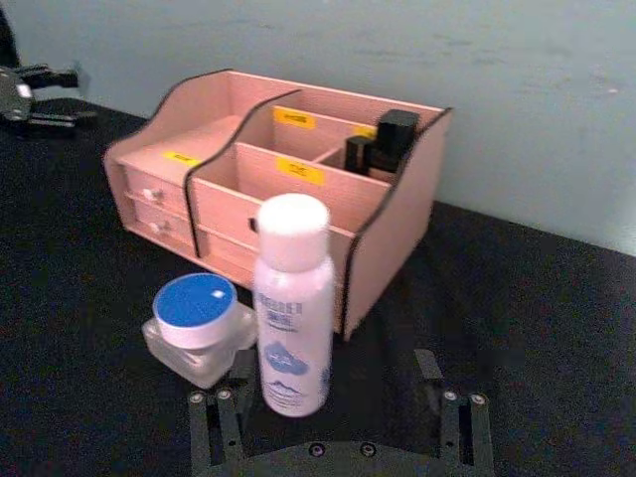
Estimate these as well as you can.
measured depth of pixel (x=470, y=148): 45.7 centimeters
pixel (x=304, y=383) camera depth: 23.5 centimeters
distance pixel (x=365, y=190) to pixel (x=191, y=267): 18.5 centimeters
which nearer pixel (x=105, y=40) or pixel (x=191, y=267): Pixel (x=191, y=267)
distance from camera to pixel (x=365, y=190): 31.1 centimeters
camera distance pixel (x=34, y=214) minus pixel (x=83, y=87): -35.6 centimeters
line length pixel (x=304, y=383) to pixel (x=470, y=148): 35.0 centimeters
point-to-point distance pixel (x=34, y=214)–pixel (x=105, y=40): 41.7 centimeters
